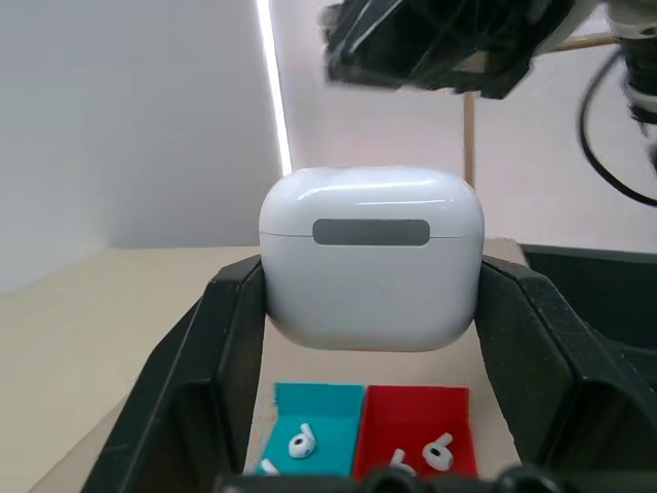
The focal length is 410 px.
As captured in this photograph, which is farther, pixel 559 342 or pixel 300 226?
pixel 300 226

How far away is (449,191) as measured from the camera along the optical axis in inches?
3.30

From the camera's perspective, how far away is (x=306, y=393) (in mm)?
305

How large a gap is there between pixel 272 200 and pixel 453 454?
0.248 meters

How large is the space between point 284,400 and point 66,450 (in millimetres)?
174

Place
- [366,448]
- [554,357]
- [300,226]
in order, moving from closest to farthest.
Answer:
1. [554,357]
2. [300,226]
3. [366,448]

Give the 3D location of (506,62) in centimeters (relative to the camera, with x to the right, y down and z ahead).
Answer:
(5.9, -6.2, 13.3)

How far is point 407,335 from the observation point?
89 mm

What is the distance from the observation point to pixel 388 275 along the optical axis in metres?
0.086

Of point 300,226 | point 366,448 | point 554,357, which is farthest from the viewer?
point 366,448

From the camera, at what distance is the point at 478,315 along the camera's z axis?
0.096 metres

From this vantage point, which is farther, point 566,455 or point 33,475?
point 33,475

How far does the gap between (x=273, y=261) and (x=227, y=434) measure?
3.8cm

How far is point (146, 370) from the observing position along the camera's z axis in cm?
6.3

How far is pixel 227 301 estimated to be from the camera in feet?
0.255

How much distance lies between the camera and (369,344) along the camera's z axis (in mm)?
92

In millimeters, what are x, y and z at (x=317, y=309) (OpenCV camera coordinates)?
(-3, 14, 91)

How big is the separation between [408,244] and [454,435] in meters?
0.242

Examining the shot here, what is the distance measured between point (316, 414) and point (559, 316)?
270mm

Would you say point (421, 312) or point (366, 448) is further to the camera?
point (366, 448)

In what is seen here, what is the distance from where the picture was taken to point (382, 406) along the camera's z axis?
29.1 cm

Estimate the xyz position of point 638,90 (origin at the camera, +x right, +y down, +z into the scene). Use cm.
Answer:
(18.0, -9.1, 23.2)

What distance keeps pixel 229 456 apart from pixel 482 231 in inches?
2.59
